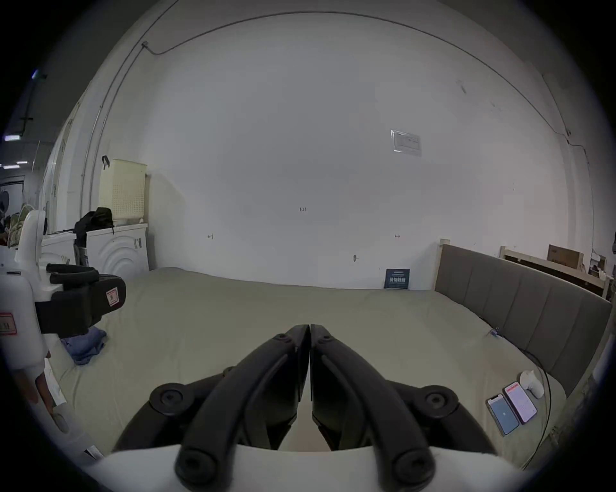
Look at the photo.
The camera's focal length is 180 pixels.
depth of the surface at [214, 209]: 1.113 m
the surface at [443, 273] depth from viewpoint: 0.916 m
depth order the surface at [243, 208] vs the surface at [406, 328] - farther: the surface at [243, 208]
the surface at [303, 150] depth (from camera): 1.028 m
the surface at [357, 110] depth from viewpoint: 0.960 m
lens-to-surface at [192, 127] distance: 1.027 m
